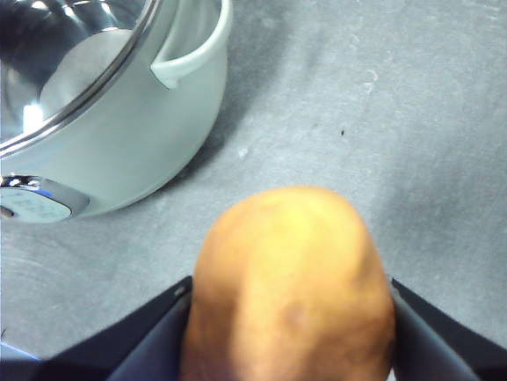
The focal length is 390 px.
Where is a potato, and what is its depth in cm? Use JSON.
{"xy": [290, 265], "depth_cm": 9.1}
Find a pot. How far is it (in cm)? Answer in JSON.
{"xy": [133, 132], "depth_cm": 25.1}
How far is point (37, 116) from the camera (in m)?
0.34
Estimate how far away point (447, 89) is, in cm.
33.1
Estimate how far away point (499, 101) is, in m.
0.32
